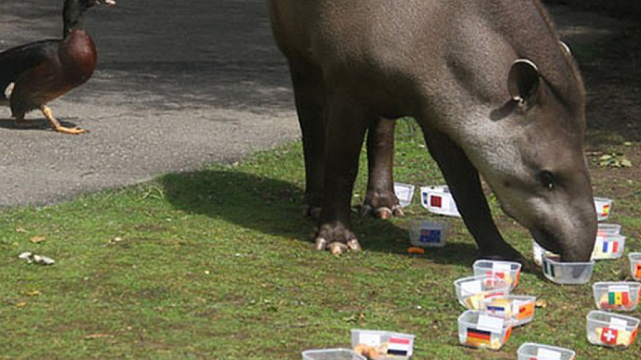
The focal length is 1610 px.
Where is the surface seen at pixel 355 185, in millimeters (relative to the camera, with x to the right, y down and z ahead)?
(200, 34, 9132)

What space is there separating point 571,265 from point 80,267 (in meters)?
2.18

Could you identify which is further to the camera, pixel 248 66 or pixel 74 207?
pixel 248 66

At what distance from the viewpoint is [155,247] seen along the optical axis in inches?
298

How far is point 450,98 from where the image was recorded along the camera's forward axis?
7111 millimetres

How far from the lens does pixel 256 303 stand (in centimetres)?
670

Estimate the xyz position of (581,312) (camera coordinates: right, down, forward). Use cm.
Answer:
(110, 56, 677)

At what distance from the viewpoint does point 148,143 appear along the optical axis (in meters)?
10.1

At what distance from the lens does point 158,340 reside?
616 cm

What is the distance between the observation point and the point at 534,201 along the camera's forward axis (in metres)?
7.15

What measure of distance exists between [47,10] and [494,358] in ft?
33.7

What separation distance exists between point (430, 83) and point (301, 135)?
9.01 feet

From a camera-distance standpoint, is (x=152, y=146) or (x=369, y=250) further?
(x=152, y=146)

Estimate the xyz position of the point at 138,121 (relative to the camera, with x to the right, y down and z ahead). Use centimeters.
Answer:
(-123, -39, 1081)

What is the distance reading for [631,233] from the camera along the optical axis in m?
8.17

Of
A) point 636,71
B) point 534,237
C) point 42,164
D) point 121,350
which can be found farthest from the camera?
point 636,71

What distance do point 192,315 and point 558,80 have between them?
194 centimetres

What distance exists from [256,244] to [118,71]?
5.25m

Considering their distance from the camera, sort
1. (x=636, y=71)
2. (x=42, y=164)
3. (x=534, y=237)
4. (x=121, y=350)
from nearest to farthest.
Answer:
1. (x=121, y=350)
2. (x=534, y=237)
3. (x=42, y=164)
4. (x=636, y=71)

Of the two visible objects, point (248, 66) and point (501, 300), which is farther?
point (248, 66)

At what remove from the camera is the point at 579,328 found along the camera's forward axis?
655 centimetres

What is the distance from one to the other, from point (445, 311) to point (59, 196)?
275 cm

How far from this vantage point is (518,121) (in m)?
7.05
